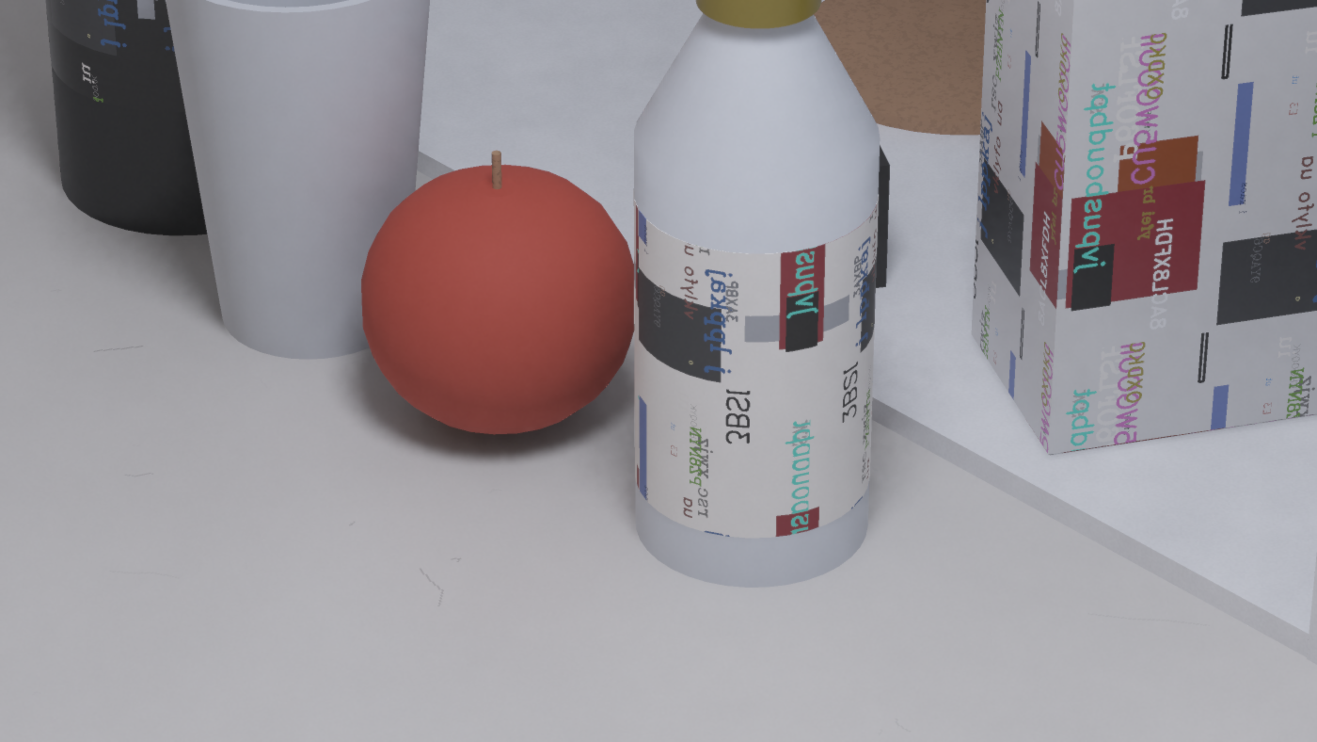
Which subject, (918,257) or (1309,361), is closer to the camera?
(1309,361)

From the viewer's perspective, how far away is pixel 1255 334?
1.11 meters

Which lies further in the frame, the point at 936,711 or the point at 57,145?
the point at 57,145

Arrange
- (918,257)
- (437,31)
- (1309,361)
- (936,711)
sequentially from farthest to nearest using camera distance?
(437,31), (918,257), (1309,361), (936,711)

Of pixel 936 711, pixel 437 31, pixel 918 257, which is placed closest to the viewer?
pixel 936 711

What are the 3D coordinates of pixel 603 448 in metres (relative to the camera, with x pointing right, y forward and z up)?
(-0.014, 1.133, -0.020)

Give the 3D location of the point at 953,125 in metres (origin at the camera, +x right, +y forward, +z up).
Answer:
(0.086, 1.263, 0.072)

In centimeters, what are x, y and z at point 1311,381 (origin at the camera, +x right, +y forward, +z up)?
(17.1, 112.7, -0.3)

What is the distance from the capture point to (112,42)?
1.20 m

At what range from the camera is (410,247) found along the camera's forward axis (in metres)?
1.11

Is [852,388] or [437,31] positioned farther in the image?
[437,31]

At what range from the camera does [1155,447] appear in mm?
1121

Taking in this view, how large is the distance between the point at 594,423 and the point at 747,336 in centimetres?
11.3

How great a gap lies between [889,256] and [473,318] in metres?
0.16

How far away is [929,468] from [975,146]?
0.534ft

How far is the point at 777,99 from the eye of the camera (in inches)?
40.08

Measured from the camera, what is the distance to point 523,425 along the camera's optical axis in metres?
1.12

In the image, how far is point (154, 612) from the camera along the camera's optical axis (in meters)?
1.07

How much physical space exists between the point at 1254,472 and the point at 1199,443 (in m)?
0.02

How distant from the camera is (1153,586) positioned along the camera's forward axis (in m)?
1.08

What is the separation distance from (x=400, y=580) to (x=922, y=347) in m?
0.17

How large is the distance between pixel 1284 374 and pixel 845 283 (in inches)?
5.70

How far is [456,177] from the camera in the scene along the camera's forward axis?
112.3 centimetres
